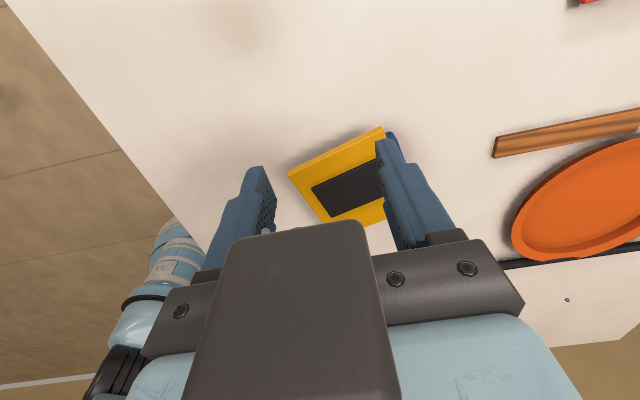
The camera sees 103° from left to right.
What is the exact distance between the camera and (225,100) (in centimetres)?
37.4

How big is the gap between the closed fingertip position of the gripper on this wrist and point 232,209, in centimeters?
5.9

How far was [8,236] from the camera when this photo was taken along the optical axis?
167.0cm

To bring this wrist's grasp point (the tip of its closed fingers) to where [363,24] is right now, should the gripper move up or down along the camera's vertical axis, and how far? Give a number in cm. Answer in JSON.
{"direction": "up", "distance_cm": 20.3}

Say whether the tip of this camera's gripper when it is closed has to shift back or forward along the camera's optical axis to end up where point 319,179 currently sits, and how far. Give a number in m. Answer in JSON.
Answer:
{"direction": "forward", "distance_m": 0.227}

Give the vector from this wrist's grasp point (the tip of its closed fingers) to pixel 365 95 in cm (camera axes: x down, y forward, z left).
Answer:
(-13.6, 21.8, -6.5)

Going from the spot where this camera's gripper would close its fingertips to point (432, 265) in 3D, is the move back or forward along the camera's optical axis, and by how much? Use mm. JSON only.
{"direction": "back", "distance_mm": 90}

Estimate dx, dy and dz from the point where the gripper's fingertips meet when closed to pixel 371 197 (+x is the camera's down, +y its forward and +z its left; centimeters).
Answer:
(1.3, 24.5, -7.9)

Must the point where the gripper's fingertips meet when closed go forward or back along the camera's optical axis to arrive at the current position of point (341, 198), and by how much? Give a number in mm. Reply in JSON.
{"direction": "forward", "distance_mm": 244}

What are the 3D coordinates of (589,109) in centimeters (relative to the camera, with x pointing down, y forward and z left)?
(-14.1, 39.9, -41.9)

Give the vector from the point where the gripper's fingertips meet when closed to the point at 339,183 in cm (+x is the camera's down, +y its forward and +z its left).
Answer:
(-0.8, 22.6, -2.8)

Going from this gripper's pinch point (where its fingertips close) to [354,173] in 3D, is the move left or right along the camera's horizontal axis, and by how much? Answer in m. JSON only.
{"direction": "right", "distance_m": 0.049}

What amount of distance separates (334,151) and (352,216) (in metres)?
0.127

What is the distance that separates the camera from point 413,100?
1.254 feet

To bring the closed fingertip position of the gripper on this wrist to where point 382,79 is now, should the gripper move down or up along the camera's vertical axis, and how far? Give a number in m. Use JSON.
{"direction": "up", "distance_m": 0.153}

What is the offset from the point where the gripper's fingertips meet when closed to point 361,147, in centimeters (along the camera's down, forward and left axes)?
(-5.5, 19.6, -5.6)

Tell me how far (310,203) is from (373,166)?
11.6cm

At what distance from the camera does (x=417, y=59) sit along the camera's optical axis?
348 millimetres

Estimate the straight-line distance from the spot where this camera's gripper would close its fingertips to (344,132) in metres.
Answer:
0.272

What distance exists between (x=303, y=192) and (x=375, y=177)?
0.112 meters
